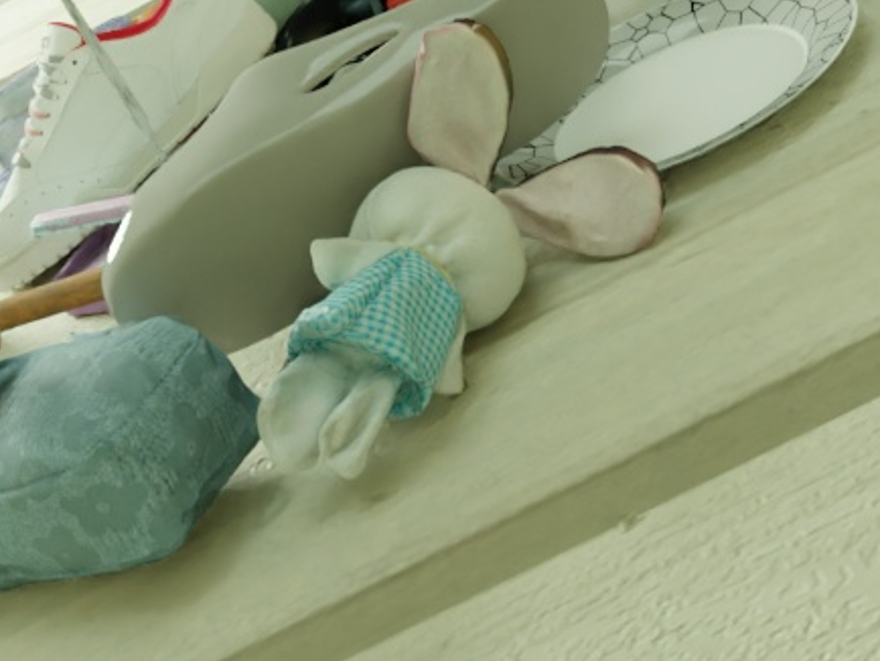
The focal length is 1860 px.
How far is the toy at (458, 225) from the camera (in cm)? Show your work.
Endpoints: (604, 148), (333, 477)
Actual size ≈ 17.9 cm
Size in the image = √((604 − 333)² + (477 − 148)²) = 426 px
Depth = focal length × actual size ÷ size in the image = 1860 × 17.9 ÷ 426 = 78.2 cm
